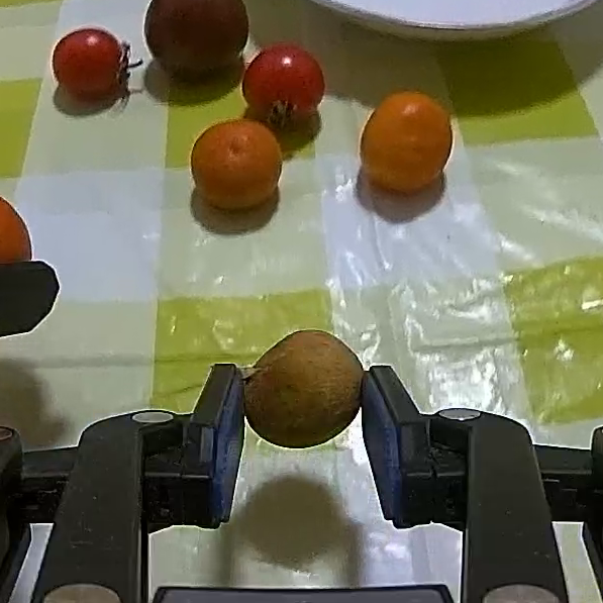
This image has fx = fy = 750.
1. After a quarter turn clockwise, is the tangerine @ (406, 139) above or below the small red tomato @ (283, 85)?
[A] below [B] above
A
2. To slide the small red tomato @ (283, 85) away from the tangerine @ (406, 139), which way do I push it, left or right, from the camera's view?
[A] left [B] right
A
